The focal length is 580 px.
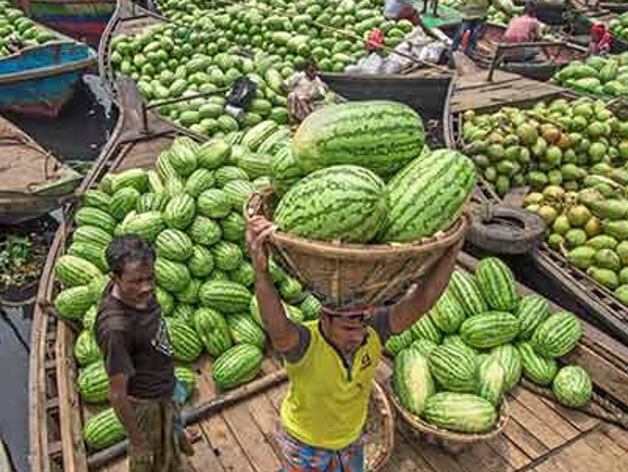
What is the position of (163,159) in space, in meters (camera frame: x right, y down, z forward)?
(-1.67, -0.84, 6.22)

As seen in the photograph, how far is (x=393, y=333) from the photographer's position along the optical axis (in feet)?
10.4

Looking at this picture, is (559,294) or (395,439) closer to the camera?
(395,439)

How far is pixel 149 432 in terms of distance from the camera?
3527 millimetres

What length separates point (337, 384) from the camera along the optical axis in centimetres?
287

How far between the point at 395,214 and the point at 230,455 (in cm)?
271

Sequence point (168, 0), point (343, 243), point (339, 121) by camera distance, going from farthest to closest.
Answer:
point (168, 0) > point (339, 121) > point (343, 243)

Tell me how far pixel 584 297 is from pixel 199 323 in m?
4.32

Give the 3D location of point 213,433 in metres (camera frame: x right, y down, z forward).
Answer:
(-0.82, 1.60, 4.52)

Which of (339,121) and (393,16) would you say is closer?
(339,121)

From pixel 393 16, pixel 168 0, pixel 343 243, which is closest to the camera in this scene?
pixel 343 243

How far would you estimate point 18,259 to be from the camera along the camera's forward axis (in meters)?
8.54

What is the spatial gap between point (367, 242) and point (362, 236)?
6 cm

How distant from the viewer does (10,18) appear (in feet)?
51.3

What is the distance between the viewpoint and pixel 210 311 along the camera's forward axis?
5.15 m

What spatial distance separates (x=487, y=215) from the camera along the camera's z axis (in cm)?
752

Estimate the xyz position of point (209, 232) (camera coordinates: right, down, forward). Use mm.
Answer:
(-988, -27, 5280)

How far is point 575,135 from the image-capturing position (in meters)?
9.02

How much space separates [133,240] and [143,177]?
10.8 feet

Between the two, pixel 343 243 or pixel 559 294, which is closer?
pixel 343 243

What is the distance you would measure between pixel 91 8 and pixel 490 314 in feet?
57.6

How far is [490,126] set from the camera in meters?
9.47

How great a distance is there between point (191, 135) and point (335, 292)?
6923mm
